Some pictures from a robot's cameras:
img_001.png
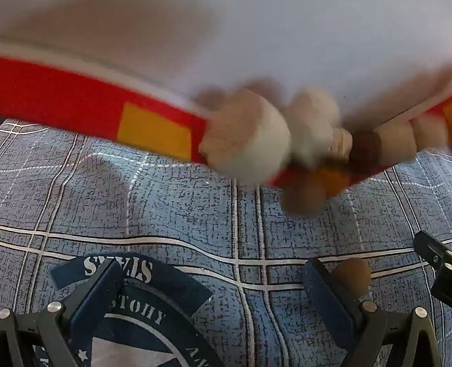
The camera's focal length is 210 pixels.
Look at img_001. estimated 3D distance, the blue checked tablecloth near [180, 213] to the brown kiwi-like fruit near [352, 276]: 0.100 metres.
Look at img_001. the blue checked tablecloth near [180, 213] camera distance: 0.122 metres.
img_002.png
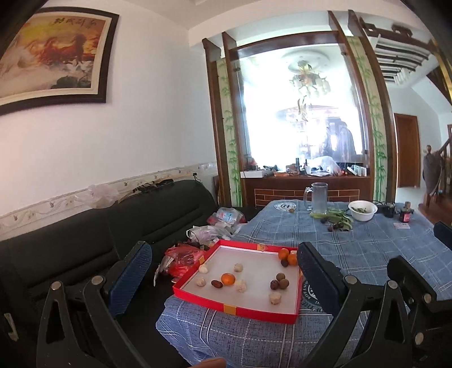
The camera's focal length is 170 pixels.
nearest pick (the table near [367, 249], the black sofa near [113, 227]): The table.
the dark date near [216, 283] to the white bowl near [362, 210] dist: 0.649 metres.
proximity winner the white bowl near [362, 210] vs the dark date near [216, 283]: The dark date.
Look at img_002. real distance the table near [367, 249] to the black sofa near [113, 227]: 1.121 metres.
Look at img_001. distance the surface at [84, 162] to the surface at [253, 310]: 0.156 metres.
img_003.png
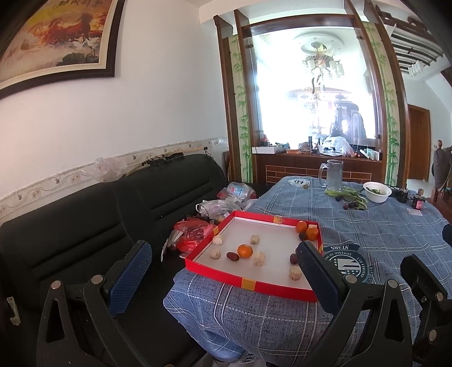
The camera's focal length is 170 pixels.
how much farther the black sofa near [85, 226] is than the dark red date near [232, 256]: 0.292 metres.
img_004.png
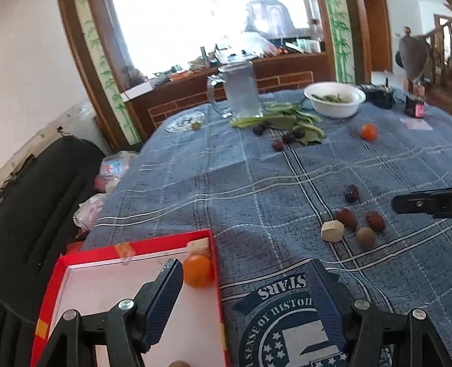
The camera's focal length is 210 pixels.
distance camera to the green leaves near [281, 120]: 0.429 metres.
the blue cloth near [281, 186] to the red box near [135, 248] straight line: 0.208 metres.
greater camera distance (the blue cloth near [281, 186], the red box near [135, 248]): The blue cloth.
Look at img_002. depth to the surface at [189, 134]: 1.655 metres.
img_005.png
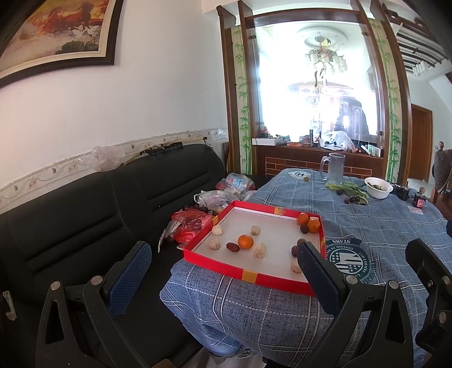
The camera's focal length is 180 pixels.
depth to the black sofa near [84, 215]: 0.612 metres.
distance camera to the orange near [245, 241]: 0.322 metres.
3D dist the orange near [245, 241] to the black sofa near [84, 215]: 0.758 metres.
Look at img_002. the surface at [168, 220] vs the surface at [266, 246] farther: The surface at [168, 220].
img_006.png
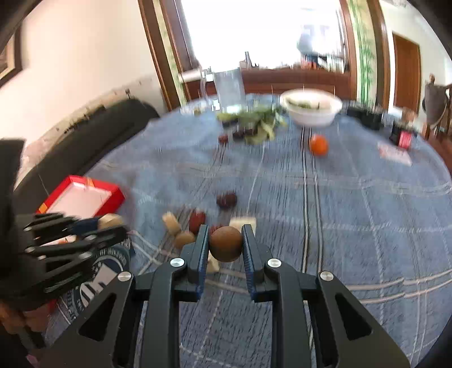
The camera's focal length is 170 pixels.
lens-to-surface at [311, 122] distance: 0.303 metres.
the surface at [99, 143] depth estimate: 0.865 metres.
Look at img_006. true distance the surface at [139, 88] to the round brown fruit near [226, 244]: 1.675 metres.
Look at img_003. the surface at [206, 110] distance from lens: 1.628 metres.
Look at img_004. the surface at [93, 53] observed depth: 1.014 metres.
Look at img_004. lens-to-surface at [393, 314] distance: 0.053 metres.
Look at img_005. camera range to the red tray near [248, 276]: 0.243 metres.
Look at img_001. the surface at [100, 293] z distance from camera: 0.072 metres.
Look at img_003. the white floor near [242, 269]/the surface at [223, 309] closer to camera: The surface at [223, 309].
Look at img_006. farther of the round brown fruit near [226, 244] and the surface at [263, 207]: The surface at [263, 207].
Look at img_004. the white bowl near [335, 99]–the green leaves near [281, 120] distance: 0.138 metres.
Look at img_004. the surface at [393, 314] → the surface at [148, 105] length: 1.300 metres.
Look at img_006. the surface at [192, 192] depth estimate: 0.237 metres.
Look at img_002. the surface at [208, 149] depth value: 1.929 metres.
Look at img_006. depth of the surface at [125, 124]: 1.014 metres.
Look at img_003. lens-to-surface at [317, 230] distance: 0.379 metres.
